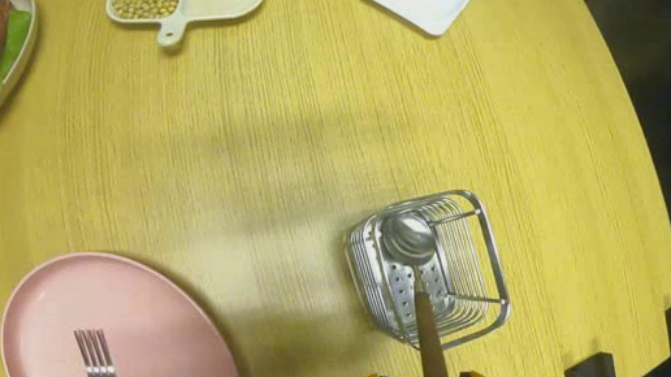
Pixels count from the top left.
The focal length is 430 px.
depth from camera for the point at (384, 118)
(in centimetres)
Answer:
37.9 cm
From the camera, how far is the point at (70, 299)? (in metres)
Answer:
0.280 m
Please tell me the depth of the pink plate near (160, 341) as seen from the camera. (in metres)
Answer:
0.287 m
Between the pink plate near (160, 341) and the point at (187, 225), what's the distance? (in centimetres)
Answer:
10.5 cm
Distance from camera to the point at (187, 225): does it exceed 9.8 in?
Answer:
yes
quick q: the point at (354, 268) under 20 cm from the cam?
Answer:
no
